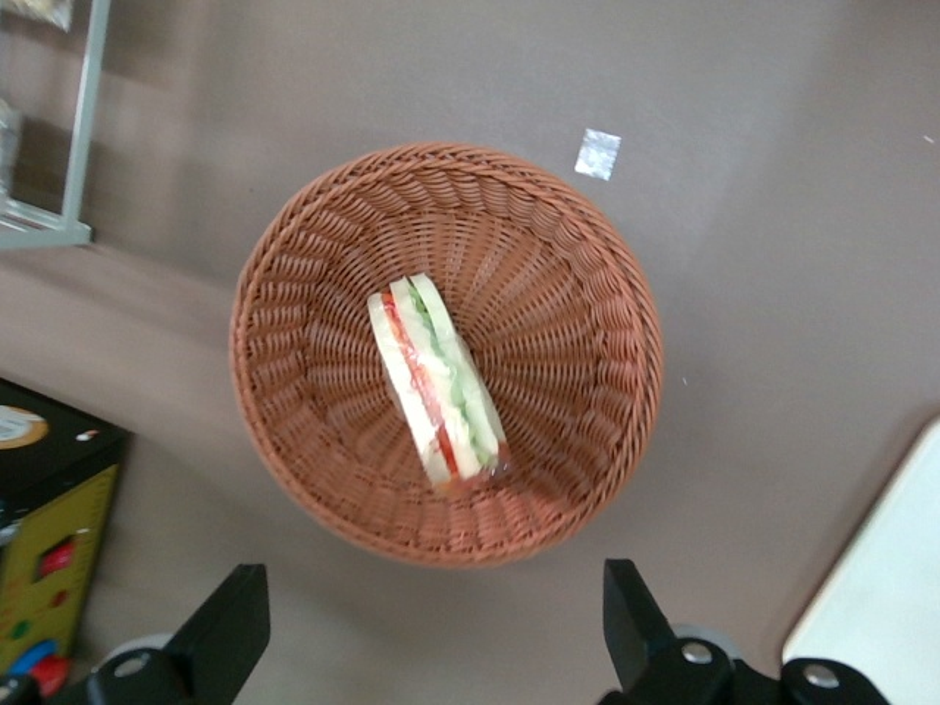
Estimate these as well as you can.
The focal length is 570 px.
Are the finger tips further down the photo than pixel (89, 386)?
Yes.
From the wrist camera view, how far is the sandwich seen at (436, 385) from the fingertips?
19.1 centimeters.
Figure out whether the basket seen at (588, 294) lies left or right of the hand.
Right.
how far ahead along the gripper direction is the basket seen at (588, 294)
25.5 centimeters.
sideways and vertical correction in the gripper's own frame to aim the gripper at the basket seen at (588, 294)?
9.5 centimeters to the right, 5.8 centimeters up.
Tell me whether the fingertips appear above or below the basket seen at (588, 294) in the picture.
Below.
